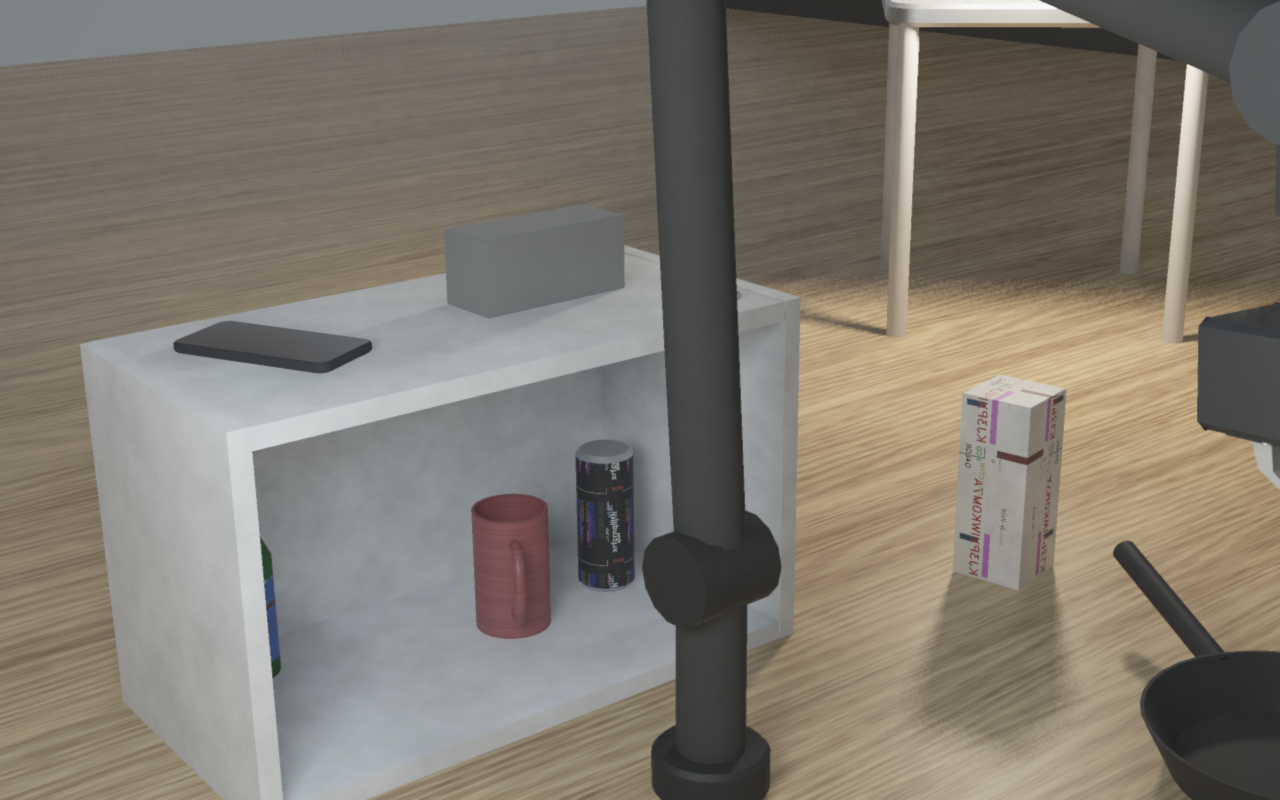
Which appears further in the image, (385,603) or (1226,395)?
(385,603)

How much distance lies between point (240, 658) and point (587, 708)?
12.66 inches

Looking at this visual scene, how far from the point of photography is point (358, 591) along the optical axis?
1.549 meters

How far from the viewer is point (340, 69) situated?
503.3 centimetres

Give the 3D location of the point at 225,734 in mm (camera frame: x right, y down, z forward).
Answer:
(-304, 246, 1253)

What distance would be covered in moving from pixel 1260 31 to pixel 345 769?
846mm

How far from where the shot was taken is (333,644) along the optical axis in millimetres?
1489

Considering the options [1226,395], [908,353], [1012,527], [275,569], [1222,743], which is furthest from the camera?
[908,353]

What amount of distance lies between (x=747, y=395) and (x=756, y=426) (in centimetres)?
2.8

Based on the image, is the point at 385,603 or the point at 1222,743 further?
the point at 385,603

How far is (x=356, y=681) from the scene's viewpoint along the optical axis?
1424mm

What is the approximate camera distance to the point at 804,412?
210.5 centimetres

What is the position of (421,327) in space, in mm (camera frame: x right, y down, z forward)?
(-175, -58, 1365)

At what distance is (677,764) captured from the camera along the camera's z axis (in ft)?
4.135

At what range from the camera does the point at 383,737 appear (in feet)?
4.387

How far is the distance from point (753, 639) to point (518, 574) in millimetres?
223

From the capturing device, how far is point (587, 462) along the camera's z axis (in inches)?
60.75
